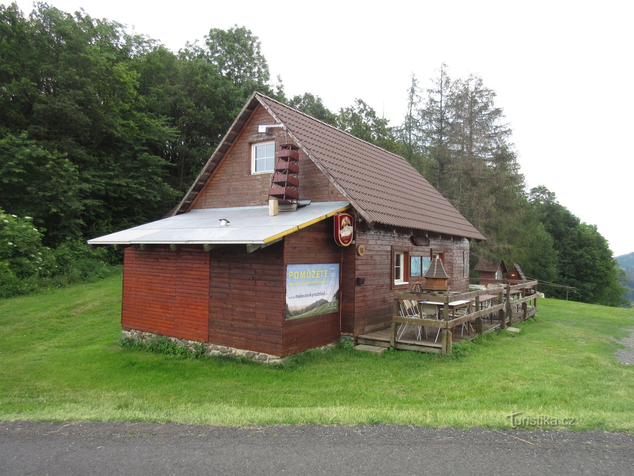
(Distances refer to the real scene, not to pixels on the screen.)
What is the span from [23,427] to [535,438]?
20.8 ft

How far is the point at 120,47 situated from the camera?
3016 cm

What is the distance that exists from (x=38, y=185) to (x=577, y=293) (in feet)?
156

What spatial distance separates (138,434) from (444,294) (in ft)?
24.7

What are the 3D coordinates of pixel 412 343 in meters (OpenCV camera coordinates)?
(2.23, 2.47, 9.55)

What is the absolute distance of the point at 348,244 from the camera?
980cm

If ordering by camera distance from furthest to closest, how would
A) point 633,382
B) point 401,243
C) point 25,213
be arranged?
1. point 25,213
2. point 401,243
3. point 633,382

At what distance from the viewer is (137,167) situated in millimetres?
25672

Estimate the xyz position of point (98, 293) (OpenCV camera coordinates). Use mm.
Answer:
(-9228, 2346, 17266)

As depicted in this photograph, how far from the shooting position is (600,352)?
411 inches

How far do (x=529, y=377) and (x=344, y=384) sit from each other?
3.45 meters

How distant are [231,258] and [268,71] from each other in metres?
31.7

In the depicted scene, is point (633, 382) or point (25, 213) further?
point (25, 213)

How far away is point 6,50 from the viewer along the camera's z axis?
2055cm

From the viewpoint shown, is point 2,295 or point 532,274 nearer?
point 2,295

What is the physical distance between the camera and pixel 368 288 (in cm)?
1065

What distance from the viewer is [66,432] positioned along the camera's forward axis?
200 inches

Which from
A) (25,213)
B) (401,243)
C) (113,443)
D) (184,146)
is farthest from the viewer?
(184,146)

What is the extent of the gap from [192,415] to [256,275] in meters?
3.75

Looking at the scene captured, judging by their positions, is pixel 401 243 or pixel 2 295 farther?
pixel 2 295

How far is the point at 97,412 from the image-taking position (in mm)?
5945

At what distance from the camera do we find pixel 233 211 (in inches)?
478

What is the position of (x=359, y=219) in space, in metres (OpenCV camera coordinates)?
(1.07, -0.46, 10.18)
